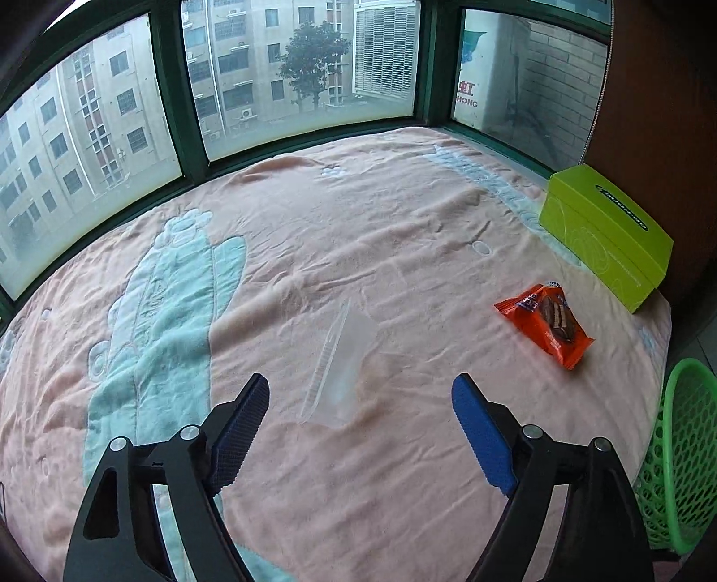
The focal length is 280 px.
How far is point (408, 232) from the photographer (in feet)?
1.026

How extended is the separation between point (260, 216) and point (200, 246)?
91mm

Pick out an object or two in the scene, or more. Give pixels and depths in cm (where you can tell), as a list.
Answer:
- clear plastic wrapper (341, 372)
- orange snack packet (549, 325): 19.9 cm
- bay window (291, 67)
- pink blanket (403, 251): 29.4 cm
- green box (601, 233)

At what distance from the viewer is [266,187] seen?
394mm

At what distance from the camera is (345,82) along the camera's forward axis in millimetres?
481

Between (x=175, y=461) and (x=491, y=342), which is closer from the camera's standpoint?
(x=175, y=461)

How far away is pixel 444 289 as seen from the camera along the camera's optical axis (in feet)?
0.855

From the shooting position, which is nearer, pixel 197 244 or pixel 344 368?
pixel 344 368

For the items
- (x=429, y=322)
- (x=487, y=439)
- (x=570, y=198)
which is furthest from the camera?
(x=570, y=198)

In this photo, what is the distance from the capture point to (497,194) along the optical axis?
39.1 centimetres

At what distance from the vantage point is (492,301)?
0.821 ft

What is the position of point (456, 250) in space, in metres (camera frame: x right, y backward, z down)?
(0.112, -0.296, -0.061)

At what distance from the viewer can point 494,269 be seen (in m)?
0.279

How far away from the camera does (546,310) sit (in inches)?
8.10

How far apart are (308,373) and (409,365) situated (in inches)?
3.16

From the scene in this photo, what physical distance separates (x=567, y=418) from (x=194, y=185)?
638mm

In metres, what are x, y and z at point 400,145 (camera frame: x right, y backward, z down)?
(0.089, -0.498, -0.329)

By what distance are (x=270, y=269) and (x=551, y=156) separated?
1.158m
